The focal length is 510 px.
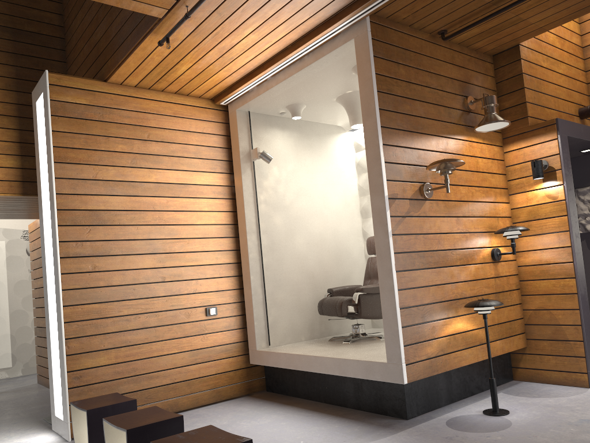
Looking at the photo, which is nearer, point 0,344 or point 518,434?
point 518,434

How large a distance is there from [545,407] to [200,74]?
3991 millimetres

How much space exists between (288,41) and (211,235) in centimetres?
199

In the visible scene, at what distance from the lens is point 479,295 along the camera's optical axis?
430 cm

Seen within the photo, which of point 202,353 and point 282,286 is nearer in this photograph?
point 202,353

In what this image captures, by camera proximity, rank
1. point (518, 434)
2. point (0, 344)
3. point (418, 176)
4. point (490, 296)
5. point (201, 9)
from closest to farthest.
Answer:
point (518, 434) → point (201, 9) → point (418, 176) → point (490, 296) → point (0, 344)

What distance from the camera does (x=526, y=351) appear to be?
4.69 m

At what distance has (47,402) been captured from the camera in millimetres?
5818

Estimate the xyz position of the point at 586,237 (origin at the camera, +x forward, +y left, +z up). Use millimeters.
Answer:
(5458, -3115, 103)

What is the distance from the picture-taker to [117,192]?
15.0ft

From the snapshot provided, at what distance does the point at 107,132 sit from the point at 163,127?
0.55 m

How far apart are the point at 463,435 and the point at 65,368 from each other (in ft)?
10.2

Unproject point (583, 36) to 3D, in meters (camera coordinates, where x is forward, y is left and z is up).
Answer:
(5.52, -3.12, 2.27)

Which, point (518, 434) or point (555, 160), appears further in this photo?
point (555, 160)

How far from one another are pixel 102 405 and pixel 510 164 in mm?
4012

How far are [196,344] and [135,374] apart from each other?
64cm

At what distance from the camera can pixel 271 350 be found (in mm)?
4933

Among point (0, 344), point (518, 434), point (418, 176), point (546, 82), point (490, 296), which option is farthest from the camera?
point (0, 344)

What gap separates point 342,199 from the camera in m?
6.04

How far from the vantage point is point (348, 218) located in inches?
239

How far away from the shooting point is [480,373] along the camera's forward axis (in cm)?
449

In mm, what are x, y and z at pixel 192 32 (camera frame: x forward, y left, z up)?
(3872, 780, 1630)

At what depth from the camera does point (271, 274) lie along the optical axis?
17.4 feet
